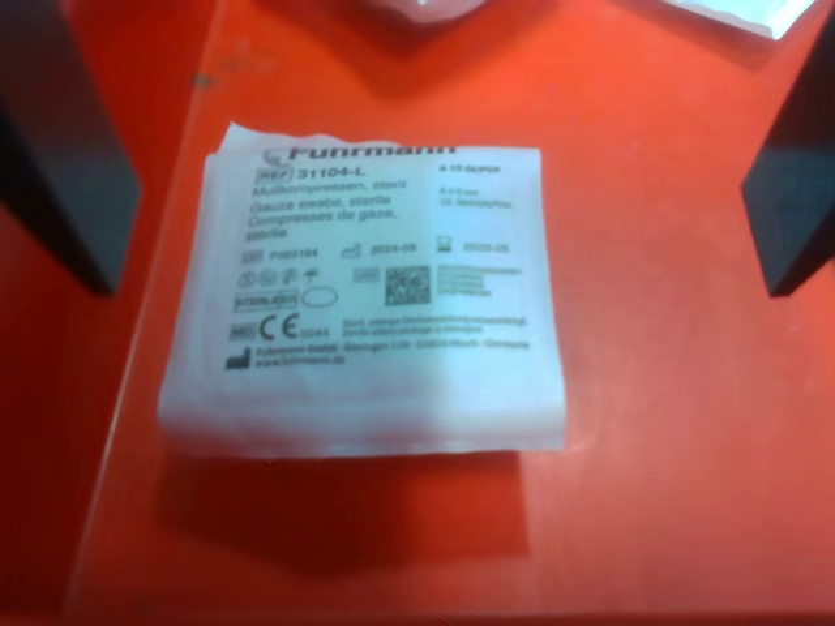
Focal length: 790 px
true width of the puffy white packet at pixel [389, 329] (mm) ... 69
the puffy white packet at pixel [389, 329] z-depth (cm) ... 14
